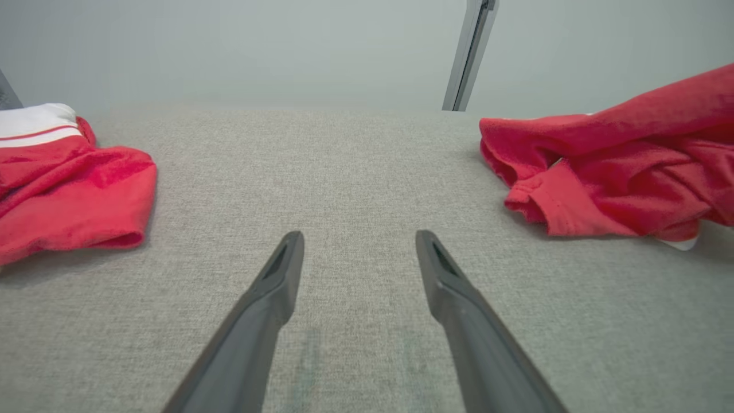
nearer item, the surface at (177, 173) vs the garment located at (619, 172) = the garment located at (619, 172)
